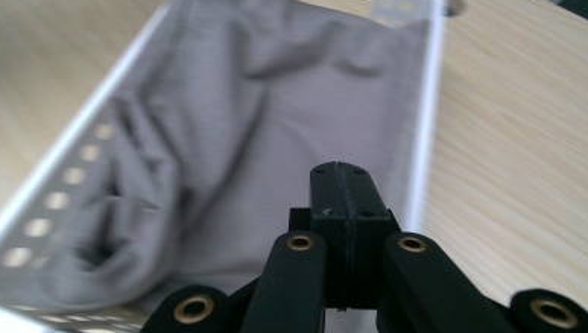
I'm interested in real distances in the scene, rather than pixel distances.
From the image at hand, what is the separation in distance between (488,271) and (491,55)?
0.654ft

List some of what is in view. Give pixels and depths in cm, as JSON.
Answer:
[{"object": "cloth", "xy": [262, 126], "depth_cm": 23.8}]

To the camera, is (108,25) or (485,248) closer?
(485,248)

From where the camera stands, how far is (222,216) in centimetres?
20.8

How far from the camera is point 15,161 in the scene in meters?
0.24

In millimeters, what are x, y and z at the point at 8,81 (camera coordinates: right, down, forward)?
(-238, -71, 280)

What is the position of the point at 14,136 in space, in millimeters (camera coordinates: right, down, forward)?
(-211, -23, 254)

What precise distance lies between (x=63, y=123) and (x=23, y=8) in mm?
161

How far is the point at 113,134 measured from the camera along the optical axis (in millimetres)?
192

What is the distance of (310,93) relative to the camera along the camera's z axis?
0.25 meters

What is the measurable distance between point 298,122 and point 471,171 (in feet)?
0.43

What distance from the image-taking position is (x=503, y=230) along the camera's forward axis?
217 mm

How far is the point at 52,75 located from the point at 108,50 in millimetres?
49

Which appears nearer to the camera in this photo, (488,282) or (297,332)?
(297,332)

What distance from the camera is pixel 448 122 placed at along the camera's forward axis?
0.850 feet

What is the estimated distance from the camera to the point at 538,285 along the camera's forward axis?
20.0 centimetres

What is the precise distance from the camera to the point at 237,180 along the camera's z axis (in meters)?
0.22

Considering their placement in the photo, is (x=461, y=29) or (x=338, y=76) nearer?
(x=338, y=76)
